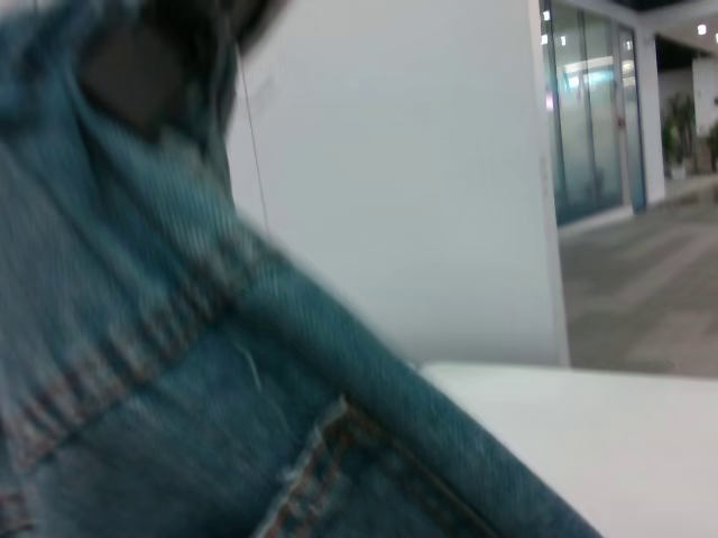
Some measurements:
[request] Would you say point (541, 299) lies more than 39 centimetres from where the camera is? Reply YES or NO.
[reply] YES
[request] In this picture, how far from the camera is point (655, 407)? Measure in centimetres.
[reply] About 54.0 centimetres.
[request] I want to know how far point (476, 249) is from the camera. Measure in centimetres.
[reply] I'd estimate 75.6 centimetres.
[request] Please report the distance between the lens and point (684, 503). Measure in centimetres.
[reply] Around 39.3 centimetres.
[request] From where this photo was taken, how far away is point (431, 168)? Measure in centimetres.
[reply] I'd say 77.2 centimetres.
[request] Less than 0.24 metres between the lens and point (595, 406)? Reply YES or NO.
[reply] NO
